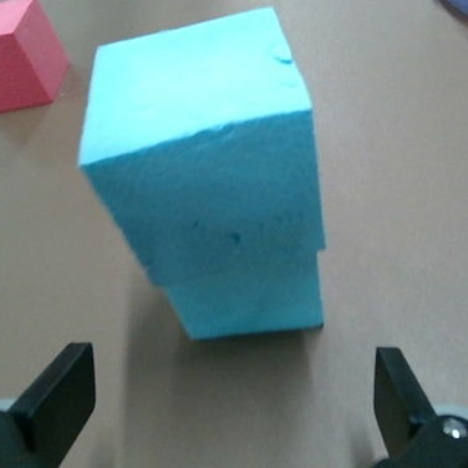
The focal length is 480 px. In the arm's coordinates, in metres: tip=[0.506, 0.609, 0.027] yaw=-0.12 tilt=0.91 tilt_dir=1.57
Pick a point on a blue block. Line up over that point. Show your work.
Blue block: at (199, 157)
Spot straight below the gripper: (258, 398)
Offset right in the image: about 0.003 m
Offset up in the image: about 0.022 m
Image right, in the arm's axes = (cos(yaw), sin(yaw)) = (cos(-0.12), sin(-0.12)) = (0.993, -0.120)
Image up, in the arm's axes = (-sin(yaw), cos(yaw)) = (0.120, 0.993)
Move = offset right * image right + offset up * image up = 0.003 * (0.993, -0.120) + 0.022 * (0.120, 0.993) = (0.006, 0.021) m
New position = tip + move = (0.506, 0.609) + (0.006, 0.021) = (0.512, 0.630) m
Distance to move = sqrt(0.006^2 + 0.021^2) = 0.022 m
Lined up already (within 0.02 m)? 0.022 >= 0.02, so no
